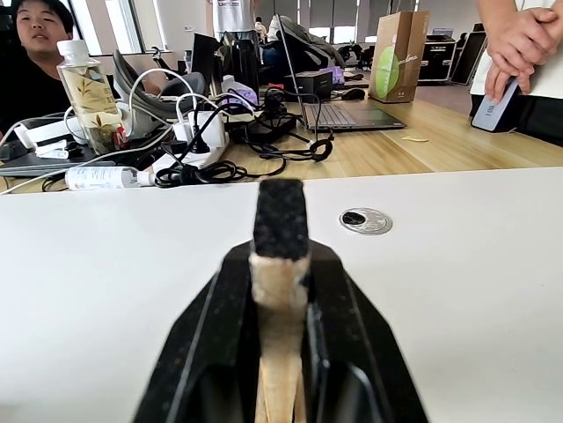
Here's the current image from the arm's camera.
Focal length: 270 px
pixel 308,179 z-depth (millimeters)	452
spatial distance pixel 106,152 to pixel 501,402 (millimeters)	628
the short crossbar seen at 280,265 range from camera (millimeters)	60
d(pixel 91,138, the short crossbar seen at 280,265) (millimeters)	579
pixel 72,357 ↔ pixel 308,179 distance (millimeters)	370
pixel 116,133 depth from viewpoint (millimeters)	505
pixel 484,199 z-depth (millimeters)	353
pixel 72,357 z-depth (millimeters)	186
